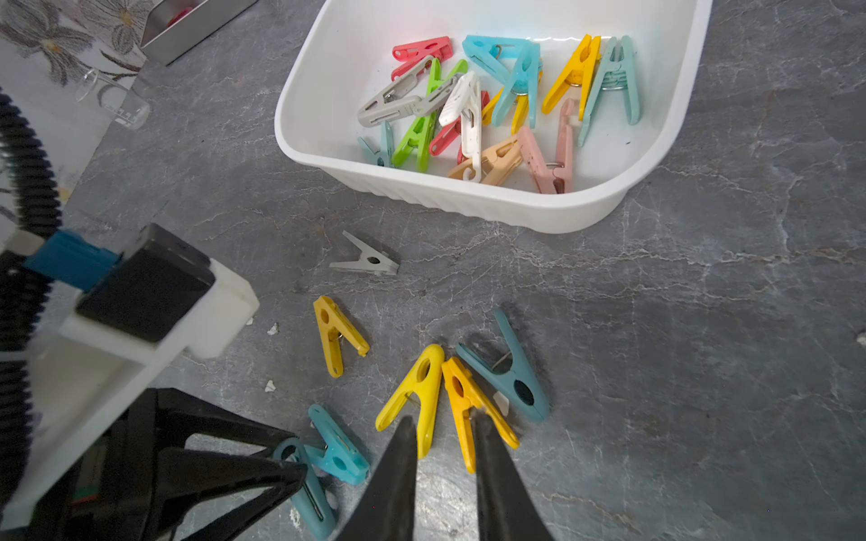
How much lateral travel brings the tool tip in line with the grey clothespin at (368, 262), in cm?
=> For the grey clothespin at (368, 262): 5.3 cm to the left.
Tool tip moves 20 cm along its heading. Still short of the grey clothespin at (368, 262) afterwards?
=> No.
